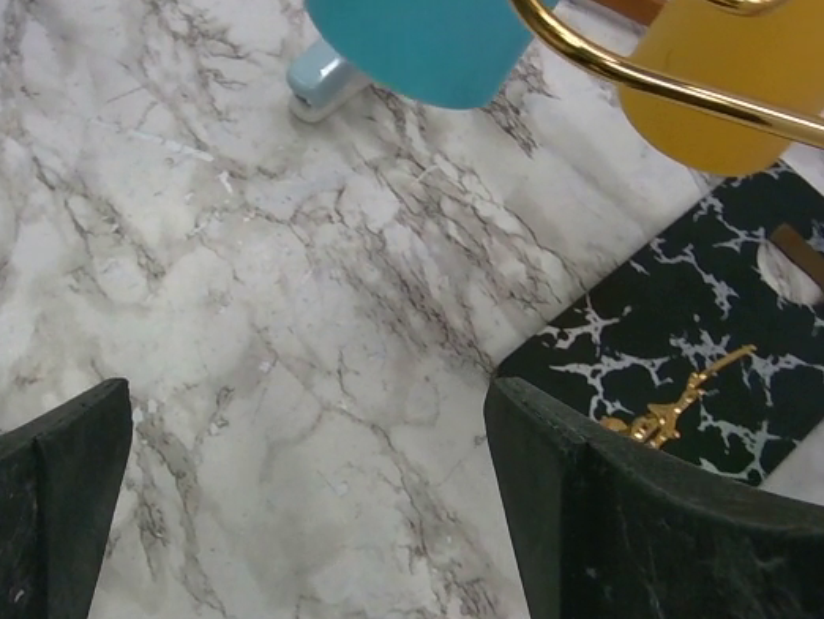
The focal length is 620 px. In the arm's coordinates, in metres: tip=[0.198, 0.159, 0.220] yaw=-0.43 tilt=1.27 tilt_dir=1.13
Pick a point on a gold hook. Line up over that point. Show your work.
Gold hook: at (796, 127)
Spot straight below the gripper: (301, 489)
Error right in the picture ≈ 0.077 m
Error up in the picture ≈ 0.026 m
Picture right, in the arm's axes = (cos(yaw), sin(yaw)) = (cos(-0.43), sin(-0.43)) = (0.909, -0.417)
Picture up, in the arm's axes = (-sin(yaw), cos(yaw)) = (0.417, 0.909)
Move = error right × picture right + error up × picture up = 0.077 × (0.909, -0.417) + 0.026 × (0.417, 0.909) = (0.081, -0.008) m
New position = tip + move = (0.198, 0.159) + (0.081, -0.008) = (0.279, 0.151) m
Distance to move = √(0.081² + (-0.008)²) = 0.081 m
Already lined up (within 0.02 m)? 0.081 ≥ 0.02, so no
